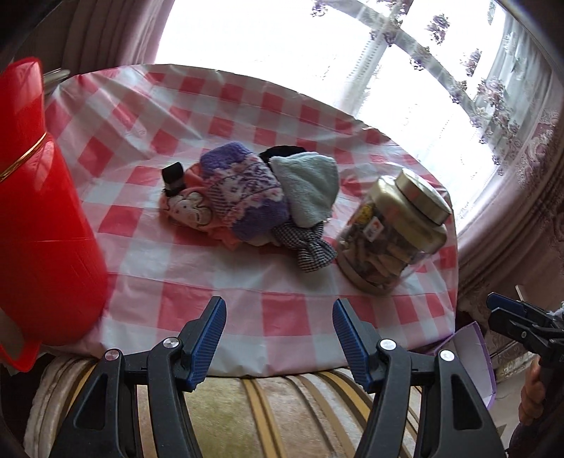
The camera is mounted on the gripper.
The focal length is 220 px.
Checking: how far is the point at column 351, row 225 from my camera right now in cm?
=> roughly 31 centimeters
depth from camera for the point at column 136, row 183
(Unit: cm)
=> roughly 29 centimeters
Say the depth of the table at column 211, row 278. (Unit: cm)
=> roughly 24 centimeters
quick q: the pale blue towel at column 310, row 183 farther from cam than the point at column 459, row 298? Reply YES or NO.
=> NO
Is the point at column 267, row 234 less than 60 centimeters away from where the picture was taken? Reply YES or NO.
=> YES
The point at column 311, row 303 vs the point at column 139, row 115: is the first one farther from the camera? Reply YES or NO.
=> NO
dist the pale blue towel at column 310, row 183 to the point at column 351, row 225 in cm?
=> roughly 9 centimeters
